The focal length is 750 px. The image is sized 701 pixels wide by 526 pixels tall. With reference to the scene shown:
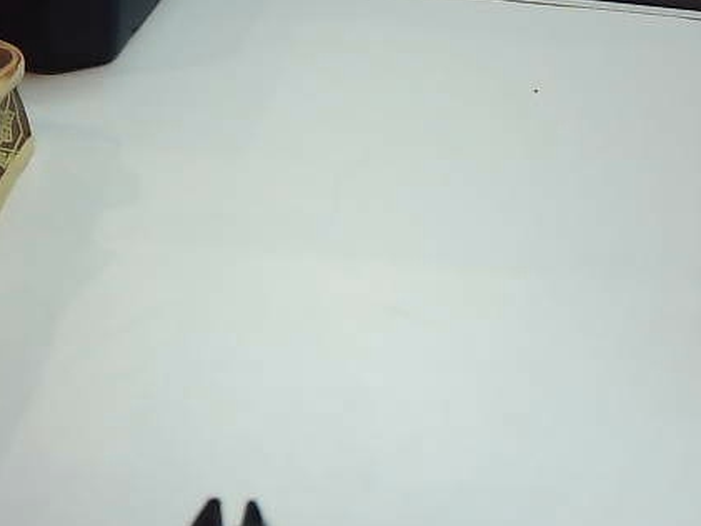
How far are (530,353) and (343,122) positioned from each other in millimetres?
179

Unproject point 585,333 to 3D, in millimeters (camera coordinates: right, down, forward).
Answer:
(93, 28, 311)

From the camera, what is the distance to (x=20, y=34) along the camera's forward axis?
1.291 ft

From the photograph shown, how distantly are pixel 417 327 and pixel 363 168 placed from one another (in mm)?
111

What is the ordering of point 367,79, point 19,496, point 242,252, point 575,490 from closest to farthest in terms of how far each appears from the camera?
1. point 19,496
2. point 575,490
3. point 242,252
4. point 367,79

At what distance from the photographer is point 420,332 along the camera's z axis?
11.74 inches

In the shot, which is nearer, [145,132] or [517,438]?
[517,438]

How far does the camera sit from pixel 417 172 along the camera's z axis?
387 millimetres

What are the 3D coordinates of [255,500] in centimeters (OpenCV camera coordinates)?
(-2.9, 7.2, 23.3)

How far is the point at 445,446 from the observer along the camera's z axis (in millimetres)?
258

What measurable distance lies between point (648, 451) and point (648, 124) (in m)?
0.251

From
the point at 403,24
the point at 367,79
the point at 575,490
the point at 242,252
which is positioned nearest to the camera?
the point at 575,490

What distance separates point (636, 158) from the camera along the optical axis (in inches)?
16.69

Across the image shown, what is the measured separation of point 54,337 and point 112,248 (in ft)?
0.172

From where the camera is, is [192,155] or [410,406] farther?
[192,155]

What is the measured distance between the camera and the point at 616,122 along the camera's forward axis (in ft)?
1.493

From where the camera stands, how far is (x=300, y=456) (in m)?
0.247

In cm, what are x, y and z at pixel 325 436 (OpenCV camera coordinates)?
(-0.8, 5.8, 25.5)

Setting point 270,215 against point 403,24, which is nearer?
point 270,215

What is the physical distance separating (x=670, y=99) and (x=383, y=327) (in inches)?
11.69

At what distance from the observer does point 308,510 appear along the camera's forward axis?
23.4cm

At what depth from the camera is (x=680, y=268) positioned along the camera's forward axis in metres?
0.352

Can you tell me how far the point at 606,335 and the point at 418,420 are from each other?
0.095m
